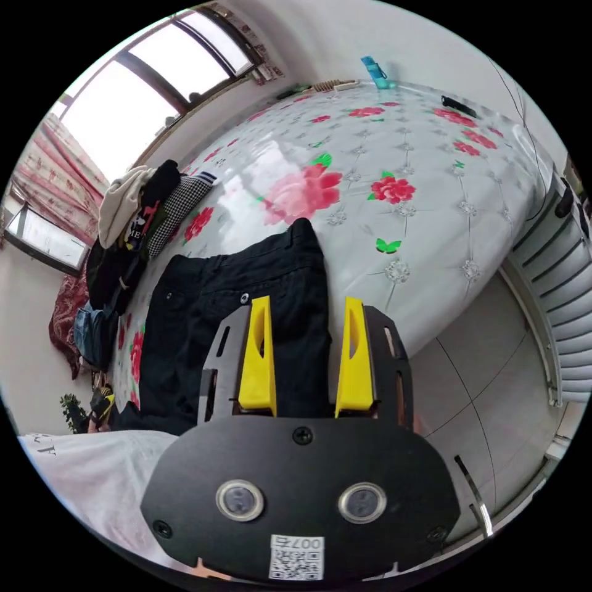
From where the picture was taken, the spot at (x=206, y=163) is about 70 centimetres away.
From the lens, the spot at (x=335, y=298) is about 22 centimetres away.
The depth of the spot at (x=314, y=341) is 20 centimetres.
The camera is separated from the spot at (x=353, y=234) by 23 centimetres.
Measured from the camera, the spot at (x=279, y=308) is 23 centimetres away.
